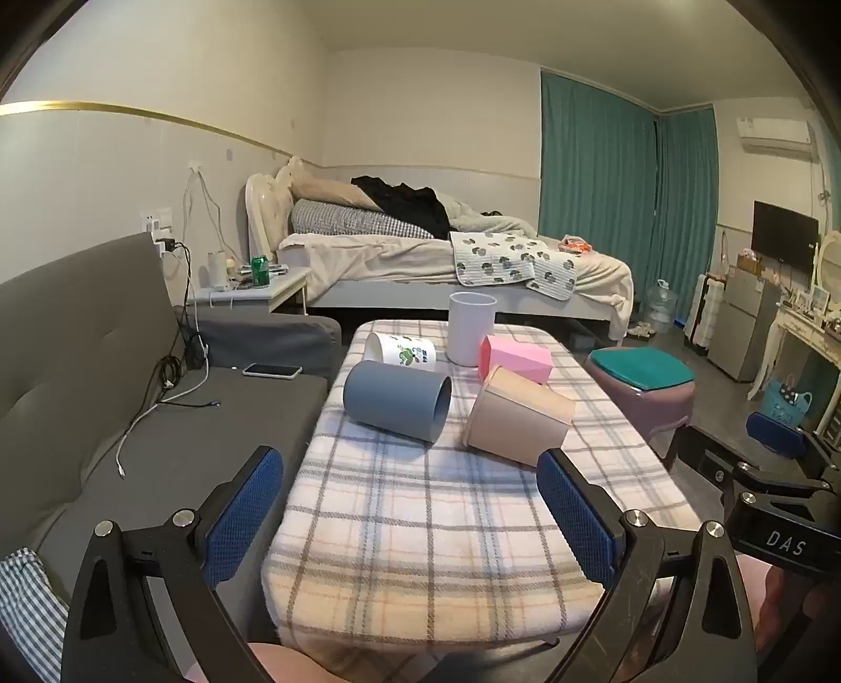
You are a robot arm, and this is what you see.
width of the blue-grey cup at 407,402? Tell me briefly. Maybe 0.067 metres.
I'm curious how wide the white cup at 471,311 is. Tell me briefly. Looks like 0.067 metres.
real length of the white cup at 471,311? Tell me briefly. close to 0.119 metres
The white cup at 471,311 and the blue-grey cup at 407,402: distance? Answer in a sentence. It comes to 0.205 metres.
